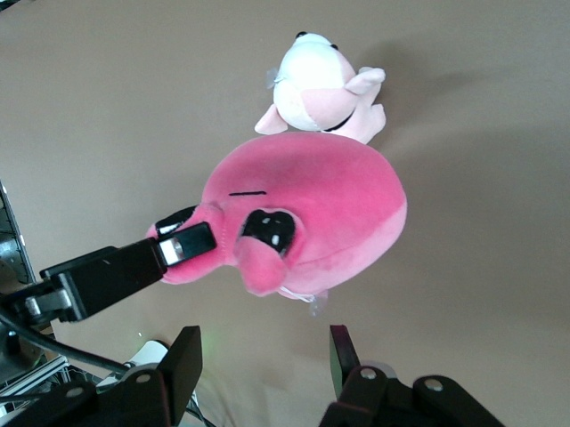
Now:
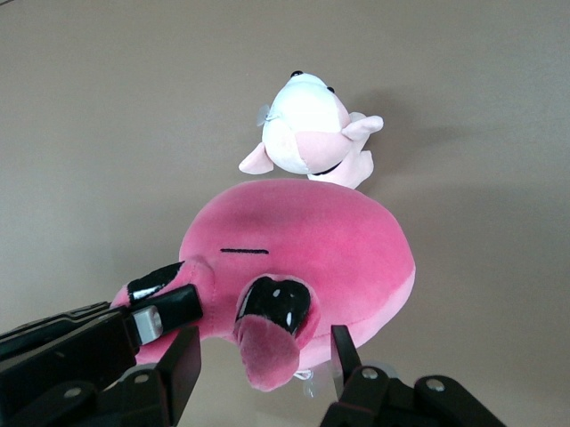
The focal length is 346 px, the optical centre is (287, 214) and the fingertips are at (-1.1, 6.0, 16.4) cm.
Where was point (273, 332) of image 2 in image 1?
[260, 248]
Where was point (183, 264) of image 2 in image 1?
[197, 206]
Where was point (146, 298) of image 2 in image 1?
[170, 232]
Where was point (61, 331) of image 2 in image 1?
[108, 251]
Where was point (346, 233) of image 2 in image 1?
[334, 173]
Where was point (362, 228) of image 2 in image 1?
[348, 168]
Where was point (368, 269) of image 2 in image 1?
[353, 203]
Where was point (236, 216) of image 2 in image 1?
[241, 166]
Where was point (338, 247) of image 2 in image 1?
[326, 185]
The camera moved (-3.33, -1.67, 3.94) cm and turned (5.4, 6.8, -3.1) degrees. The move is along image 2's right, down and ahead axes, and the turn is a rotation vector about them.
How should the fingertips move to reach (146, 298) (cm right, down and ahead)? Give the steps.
Match in image 1: (170, 232)
Lens distortion: small
With the camera's turn undone = (170, 232) rotated by (-5.4, -6.8, 3.1) degrees = (119, 259)
Disparity in y = 259 − 298 = -39 px
Pixels from centre = 259 − 214 = 45 px
Depth = (focal length × move down − pixels from centre × move ahead) ÷ disparity = (346 × (-1.67) − 45 × 3.94) ÷ (-39) = (-577.82 − 177.3) ÷ (-39) = -755.12 ÷ (-39) = 19.4 cm
Right of the camera = (x − centre x) × depth ÷ focal length = (146 − 287) × 19.4 ÷ 346 = -7.9 cm
Down from the camera = (y − centre y) × depth ÷ focal length = (298 − 214) × 19.4 ÷ 346 = 4.7 cm
Offset = (right, down, depth) − fingertips = (-7.9, 4.7, 19.4) − (-1.1, 6.0, 16.4) = (-6.8, -1.3, 3.0) cm
Would closing now pinch that exact spot? no
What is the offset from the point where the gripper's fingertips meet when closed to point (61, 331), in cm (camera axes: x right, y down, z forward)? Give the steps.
Match in image 1: (108, 251)
Lens distortion: small
With the camera's turn undone = (108, 251) rotated by (-5.4, -6.8, 3.1) degrees = (46, 277)
Disparity in y = 277 − 331 = -54 px
Pixels from centre = 277 − 214 = 63 px
Depth = (focal length × move down − pixels from centre × move ahead) ÷ disparity = (346 × (-1.67) − 63 × 3.94) ÷ (-54) = (-577.82 − 248.22) ÷ (-54) = -826.04 ÷ (-54) = 15.3 cm
Right of the camera = (x − centre x) × depth ÷ focal length = (61 − 287) × 15.3 ÷ 346 = -10.0 cm
Down from the camera = (y − centre y) × depth ÷ focal length = (331 − 214) × 15.3 ÷ 346 = 5.2 cm
Offset = (right, down, depth) − fingertips = (-10.0, 5.2, 15.3) − (-1.1, 6.0, 16.4) = (-8.9, -0.8, -1.1) cm
Would closing now pinch that exact spot? no
